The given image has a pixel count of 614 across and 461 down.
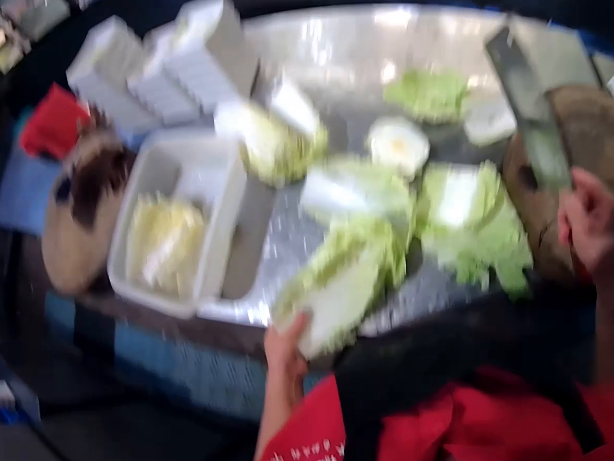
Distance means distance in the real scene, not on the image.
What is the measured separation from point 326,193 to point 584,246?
1.450 feet

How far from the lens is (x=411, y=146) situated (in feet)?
1.789

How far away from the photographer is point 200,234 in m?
0.576

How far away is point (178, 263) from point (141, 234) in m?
0.095

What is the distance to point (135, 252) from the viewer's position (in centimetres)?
55.8

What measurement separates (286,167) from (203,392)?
125.0cm

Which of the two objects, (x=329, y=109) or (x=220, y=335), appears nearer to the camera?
(x=329, y=109)

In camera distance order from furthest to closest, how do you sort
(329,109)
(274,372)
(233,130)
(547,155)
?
(329,109) → (233,130) → (274,372) → (547,155)

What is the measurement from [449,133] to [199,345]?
1419mm

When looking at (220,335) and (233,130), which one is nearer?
(233,130)

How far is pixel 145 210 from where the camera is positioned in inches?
22.48

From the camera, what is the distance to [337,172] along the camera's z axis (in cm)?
59.3

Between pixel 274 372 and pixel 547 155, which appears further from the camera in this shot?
pixel 274 372

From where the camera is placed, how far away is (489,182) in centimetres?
46.0

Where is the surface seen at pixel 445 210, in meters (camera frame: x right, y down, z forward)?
(0.233, -0.035, 0.507)

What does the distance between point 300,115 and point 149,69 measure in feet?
1.294

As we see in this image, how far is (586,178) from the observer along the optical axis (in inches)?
9.24

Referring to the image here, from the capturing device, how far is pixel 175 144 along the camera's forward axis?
79.7 cm

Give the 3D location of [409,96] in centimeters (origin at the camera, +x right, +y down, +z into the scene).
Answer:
(18.5, -25.3, 54.5)

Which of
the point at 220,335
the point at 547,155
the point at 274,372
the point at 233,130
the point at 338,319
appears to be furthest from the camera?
the point at 220,335

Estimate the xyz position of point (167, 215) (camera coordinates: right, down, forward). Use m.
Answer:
(-0.268, -0.029, 0.571)

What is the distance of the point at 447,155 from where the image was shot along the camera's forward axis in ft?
1.852

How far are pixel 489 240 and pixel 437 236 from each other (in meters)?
0.090
